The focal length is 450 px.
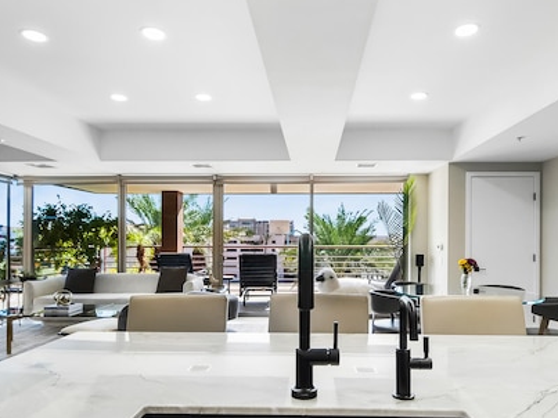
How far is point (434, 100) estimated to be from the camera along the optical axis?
4256 millimetres

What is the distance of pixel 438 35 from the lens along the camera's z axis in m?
2.89

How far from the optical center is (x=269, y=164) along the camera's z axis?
19.9 feet

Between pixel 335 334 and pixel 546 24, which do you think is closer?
pixel 335 334

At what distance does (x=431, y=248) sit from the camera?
21.3ft

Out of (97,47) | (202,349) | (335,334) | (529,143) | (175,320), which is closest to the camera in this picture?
(335,334)

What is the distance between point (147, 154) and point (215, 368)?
4859mm

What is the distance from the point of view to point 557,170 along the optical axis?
518 cm

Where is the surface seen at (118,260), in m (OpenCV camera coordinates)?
(-2.54, 0.84, 7.25)

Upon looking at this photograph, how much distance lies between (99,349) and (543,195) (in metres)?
5.63

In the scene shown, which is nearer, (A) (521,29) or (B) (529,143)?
(A) (521,29)

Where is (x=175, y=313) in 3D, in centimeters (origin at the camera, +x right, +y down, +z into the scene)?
(-47, 48, 204)

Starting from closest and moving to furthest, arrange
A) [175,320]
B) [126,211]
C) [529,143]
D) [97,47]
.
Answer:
[175,320]
[97,47]
[529,143]
[126,211]

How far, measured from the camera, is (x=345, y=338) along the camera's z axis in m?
1.58

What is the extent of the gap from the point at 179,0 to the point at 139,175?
4941mm

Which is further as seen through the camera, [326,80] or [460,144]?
[460,144]

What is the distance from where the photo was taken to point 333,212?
7370mm

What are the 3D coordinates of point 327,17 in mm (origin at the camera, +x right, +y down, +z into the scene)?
(229, -883, 2120)

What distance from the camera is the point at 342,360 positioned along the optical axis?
49.8 inches

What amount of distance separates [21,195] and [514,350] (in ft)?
25.4

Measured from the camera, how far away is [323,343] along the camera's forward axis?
149 cm

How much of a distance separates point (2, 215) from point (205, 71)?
16.9ft

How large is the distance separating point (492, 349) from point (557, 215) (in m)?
4.56
